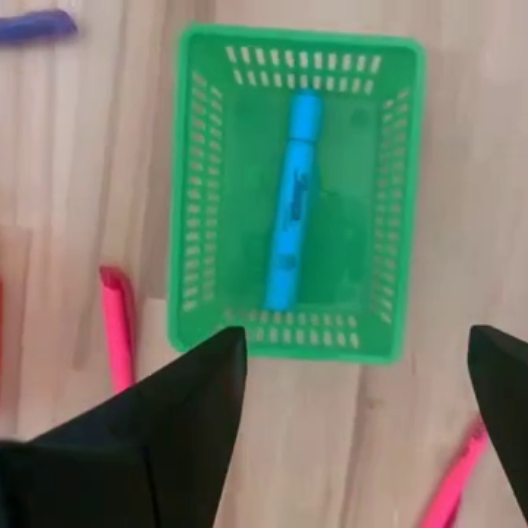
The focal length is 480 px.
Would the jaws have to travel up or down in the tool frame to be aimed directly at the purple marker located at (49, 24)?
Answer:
Up
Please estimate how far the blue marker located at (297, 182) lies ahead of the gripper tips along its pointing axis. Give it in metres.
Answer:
0.164m
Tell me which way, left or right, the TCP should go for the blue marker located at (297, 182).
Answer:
Left
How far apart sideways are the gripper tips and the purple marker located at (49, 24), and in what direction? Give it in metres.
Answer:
0.161m left
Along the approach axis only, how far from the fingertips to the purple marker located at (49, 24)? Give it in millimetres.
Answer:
195mm
